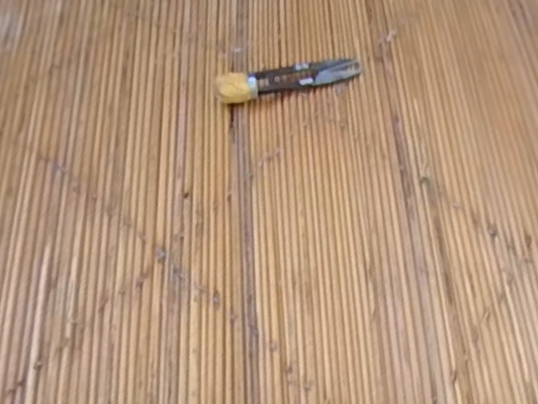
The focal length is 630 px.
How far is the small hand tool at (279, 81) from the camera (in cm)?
44.3
